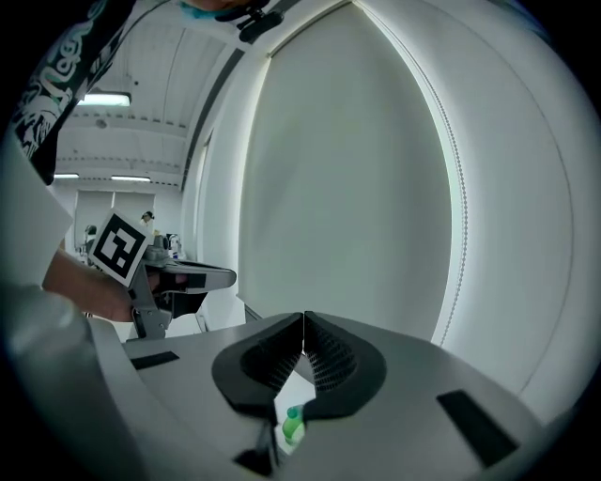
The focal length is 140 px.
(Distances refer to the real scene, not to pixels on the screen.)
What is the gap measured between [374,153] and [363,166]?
0.037m

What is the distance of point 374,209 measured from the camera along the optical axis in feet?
0.875

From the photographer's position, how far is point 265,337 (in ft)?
0.224

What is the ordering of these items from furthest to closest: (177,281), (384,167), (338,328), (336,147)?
(336,147), (384,167), (177,281), (338,328)

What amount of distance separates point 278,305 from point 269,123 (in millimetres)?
803

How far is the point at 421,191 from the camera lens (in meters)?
0.203

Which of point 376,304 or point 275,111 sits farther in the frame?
point 275,111

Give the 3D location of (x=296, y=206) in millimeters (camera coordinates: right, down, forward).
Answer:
(-17, -107, 422)

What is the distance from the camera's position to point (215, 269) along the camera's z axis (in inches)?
7.54

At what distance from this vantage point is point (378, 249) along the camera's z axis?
26.0cm

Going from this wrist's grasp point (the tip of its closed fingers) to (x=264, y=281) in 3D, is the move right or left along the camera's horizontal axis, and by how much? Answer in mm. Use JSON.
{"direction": "left", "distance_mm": 141}

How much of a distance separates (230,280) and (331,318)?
17.0 cm

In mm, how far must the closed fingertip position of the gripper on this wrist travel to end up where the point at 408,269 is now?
231

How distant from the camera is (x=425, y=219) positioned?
20.0 cm

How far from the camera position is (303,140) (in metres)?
0.404

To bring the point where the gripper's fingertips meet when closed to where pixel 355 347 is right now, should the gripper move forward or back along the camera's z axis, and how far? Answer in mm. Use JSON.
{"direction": "back", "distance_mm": 48}

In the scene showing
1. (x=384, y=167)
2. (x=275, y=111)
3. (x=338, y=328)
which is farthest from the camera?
(x=275, y=111)

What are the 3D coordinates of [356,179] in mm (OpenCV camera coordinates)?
(122, -138, 291)

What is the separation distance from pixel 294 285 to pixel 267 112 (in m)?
0.853

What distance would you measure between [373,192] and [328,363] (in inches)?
11.62

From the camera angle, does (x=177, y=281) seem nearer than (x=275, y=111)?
Yes

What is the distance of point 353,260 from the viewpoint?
29.7cm

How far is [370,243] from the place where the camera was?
0.272 meters

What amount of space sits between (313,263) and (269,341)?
12.15 inches

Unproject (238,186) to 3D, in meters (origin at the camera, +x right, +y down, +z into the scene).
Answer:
(-0.345, -0.298, 0.702)

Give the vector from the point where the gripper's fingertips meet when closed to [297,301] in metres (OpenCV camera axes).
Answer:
(-0.007, 0.129, 0.306)

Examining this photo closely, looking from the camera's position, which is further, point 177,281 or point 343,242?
point 343,242
